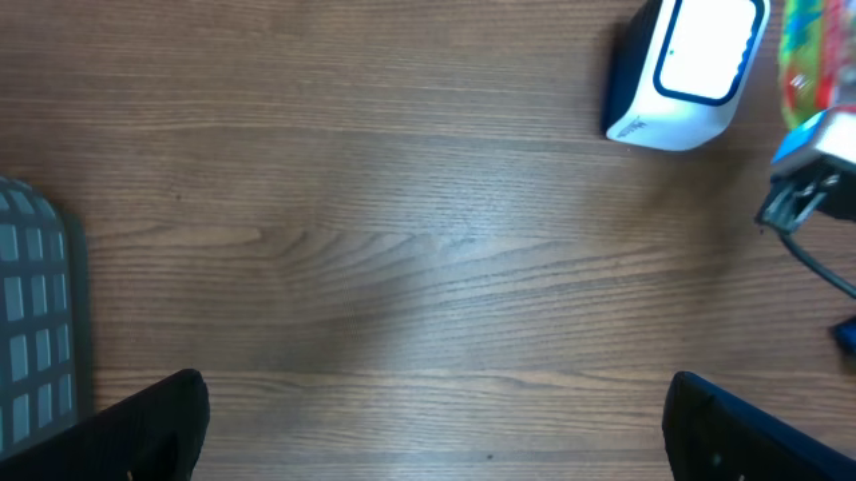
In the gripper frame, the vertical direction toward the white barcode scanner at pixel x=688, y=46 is up.
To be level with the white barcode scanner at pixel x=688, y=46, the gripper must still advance 11.9 in.
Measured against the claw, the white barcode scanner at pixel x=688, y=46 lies right.
